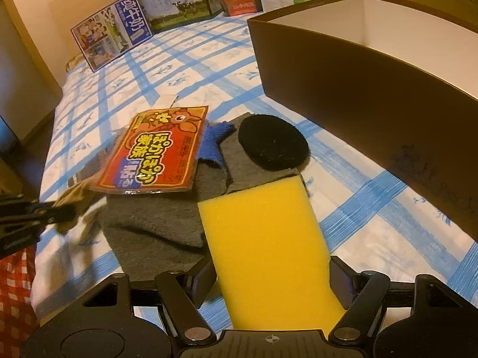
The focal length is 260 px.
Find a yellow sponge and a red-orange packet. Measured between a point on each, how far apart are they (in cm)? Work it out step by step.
Yellow sponge: at (267, 245), depth ≈ 13.5 cm
Red-orange packet: at (154, 158), depth ≈ 24.3 cm
Offset in the image plane ≈ 13.7 cm
Depth offset = 24.3 − 13.5 = 10.8 cm
Straight-line distance = √(offset in the image plane² + depth offset²) = √(13.7² + 10.8²) = 17.4 cm
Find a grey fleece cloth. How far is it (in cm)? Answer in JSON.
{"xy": [154, 234], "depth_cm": 22.1}
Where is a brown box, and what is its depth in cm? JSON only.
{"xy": [421, 88], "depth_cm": 14.6}
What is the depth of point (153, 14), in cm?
71.7
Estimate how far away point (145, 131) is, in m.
0.271
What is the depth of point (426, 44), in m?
0.293
